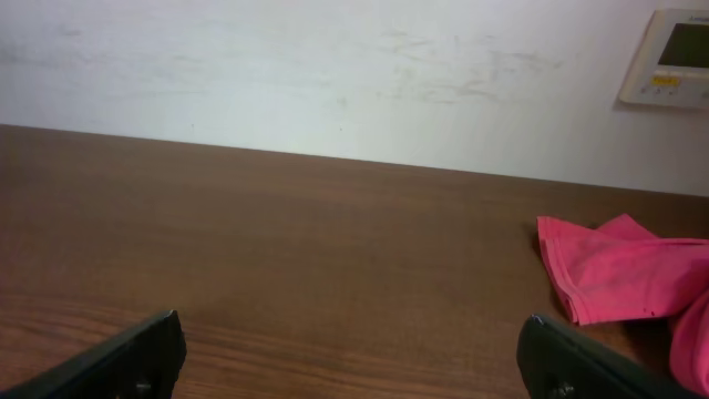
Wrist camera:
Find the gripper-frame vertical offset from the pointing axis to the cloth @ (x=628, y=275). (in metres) 0.130 down
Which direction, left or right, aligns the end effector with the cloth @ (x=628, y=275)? right
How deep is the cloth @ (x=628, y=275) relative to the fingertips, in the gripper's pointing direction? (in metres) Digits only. 0.199
